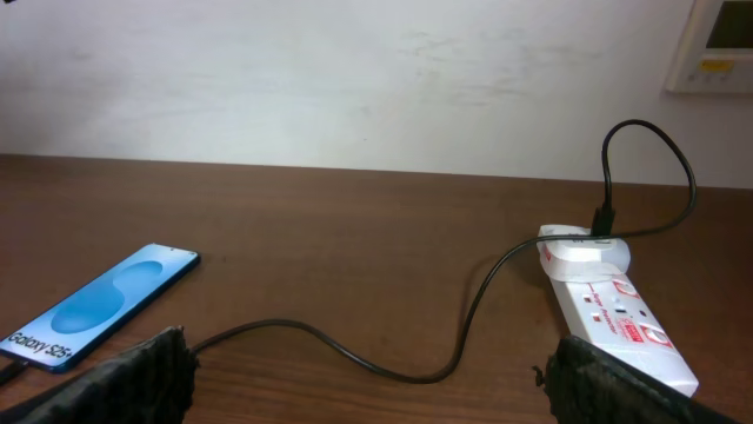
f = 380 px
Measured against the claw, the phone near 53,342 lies left.
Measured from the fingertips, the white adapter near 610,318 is 28 cm away.
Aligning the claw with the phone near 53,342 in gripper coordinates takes 26 cm left and 15 cm down.
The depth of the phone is 30 cm.
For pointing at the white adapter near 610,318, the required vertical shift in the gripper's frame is down.
